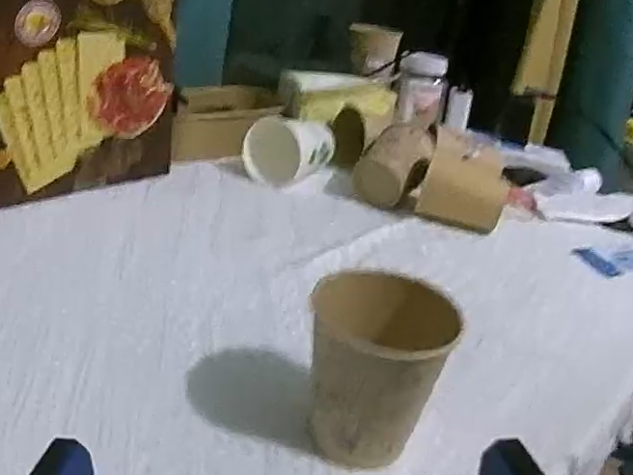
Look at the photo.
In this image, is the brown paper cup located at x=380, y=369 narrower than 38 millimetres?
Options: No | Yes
No
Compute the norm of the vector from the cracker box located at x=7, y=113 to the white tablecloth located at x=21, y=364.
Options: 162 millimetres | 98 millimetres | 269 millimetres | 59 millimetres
269 millimetres
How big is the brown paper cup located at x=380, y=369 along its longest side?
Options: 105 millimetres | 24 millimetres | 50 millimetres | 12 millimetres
105 millimetres
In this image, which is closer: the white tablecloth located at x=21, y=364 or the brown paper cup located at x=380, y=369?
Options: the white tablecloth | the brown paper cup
the brown paper cup
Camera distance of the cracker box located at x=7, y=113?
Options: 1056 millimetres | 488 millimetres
488 millimetres
